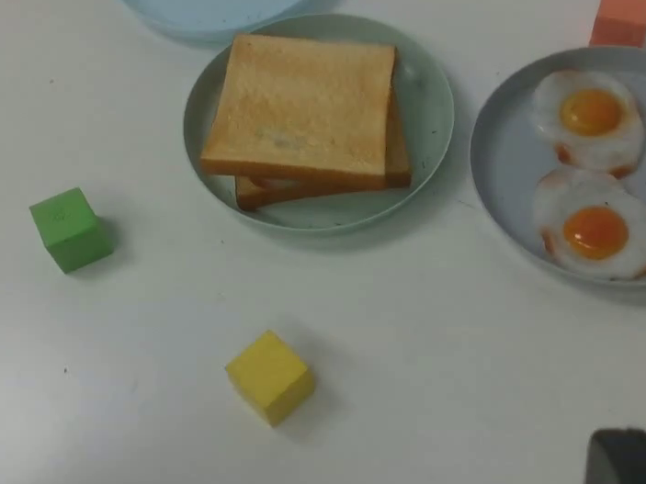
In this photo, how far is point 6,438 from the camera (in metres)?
0.492

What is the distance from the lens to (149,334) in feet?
1.707

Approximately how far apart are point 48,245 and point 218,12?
0.241m

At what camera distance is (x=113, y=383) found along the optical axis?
505 mm

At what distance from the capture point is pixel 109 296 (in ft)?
1.762

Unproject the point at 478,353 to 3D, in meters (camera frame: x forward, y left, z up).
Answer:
(0.497, -0.093, -0.067)

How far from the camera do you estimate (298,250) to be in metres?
0.544

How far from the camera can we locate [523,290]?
1.694ft

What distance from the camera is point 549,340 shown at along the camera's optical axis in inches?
19.61

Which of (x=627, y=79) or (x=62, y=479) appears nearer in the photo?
(x=62, y=479)

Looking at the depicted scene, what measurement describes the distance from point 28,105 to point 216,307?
0.230 m

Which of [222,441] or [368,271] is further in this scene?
[368,271]

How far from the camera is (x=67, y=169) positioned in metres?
0.593

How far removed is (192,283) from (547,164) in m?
0.246

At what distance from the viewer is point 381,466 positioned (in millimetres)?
466

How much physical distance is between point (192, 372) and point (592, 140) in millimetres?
301

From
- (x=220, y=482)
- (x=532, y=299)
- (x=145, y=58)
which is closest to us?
(x=220, y=482)

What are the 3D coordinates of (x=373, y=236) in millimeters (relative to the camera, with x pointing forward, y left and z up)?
(545, -33, 4)

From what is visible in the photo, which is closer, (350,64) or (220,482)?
(220,482)

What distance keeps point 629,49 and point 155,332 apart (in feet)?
1.215

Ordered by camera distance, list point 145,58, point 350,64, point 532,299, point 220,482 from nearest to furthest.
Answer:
point 220,482, point 532,299, point 350,64, point 145,58

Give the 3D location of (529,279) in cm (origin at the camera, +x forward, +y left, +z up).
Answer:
(52.1, -12.9, -2.4)

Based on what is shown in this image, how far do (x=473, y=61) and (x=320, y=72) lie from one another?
0.411 ft
